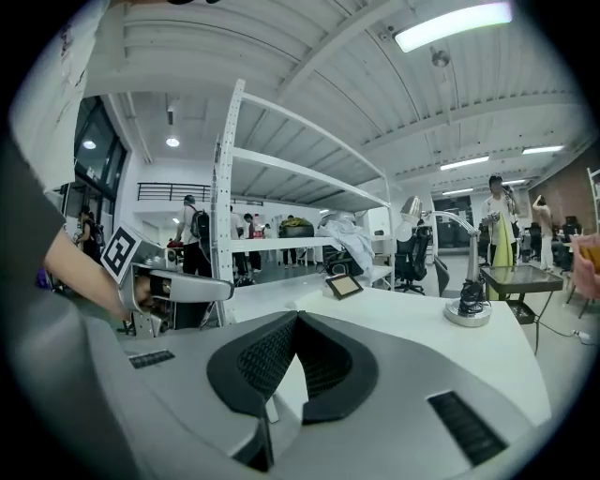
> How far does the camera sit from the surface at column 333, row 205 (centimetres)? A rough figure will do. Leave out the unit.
163
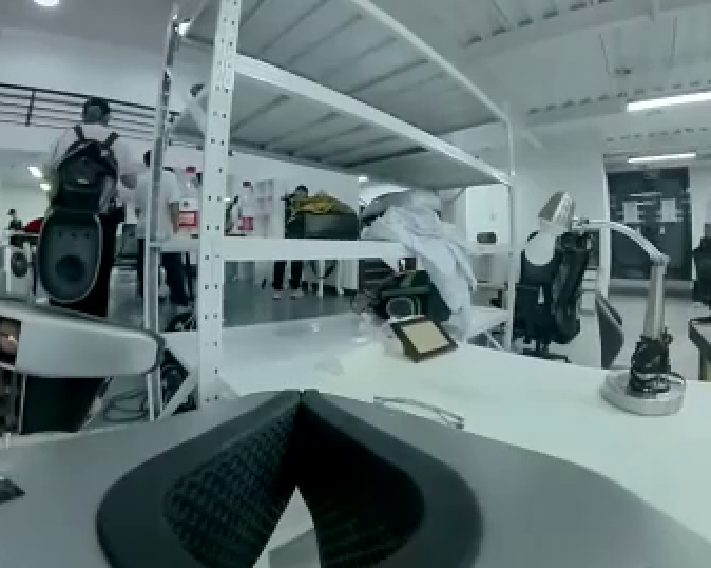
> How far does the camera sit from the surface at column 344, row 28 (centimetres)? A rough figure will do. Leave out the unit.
97
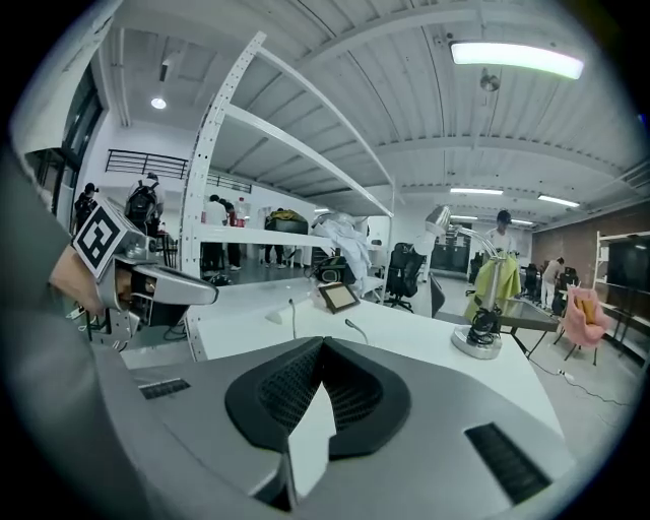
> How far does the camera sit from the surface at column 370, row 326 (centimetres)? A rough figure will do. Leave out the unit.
43
